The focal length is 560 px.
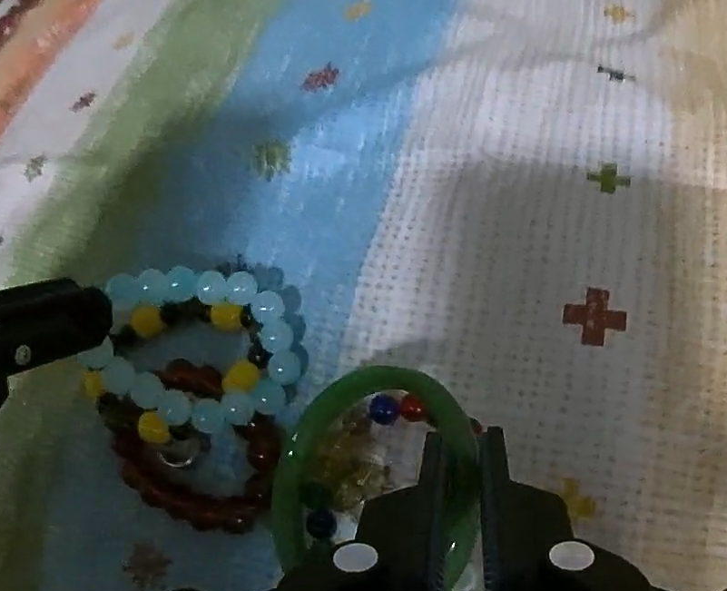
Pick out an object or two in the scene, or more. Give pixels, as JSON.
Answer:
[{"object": "pale blue bead bracelet", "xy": [200, 349]}, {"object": "red bead bracelet", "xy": [182, 497]}]

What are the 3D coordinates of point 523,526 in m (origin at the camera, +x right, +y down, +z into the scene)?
(0.026, 0.039, 0.085)

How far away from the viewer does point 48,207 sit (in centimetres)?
28.7

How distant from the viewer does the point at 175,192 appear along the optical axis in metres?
0.257

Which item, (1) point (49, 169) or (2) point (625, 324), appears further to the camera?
(1) point (49, 169)

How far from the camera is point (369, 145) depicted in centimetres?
22.9

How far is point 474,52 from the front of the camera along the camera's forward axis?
9.39 inches

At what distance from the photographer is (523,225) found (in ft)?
0.621

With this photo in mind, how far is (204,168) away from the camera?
0.258 meters

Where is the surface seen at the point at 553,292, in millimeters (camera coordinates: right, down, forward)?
(62, -1, 175)

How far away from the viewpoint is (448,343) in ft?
0.592

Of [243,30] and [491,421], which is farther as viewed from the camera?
[243,30]

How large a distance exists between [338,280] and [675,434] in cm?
12.7

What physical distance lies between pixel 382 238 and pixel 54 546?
0.189m

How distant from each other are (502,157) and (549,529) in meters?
0.154

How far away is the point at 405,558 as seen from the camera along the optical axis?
80 millimetres

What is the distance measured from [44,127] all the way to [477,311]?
33.1 centimetres

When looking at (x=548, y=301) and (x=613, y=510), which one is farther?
(x=548, y=301)
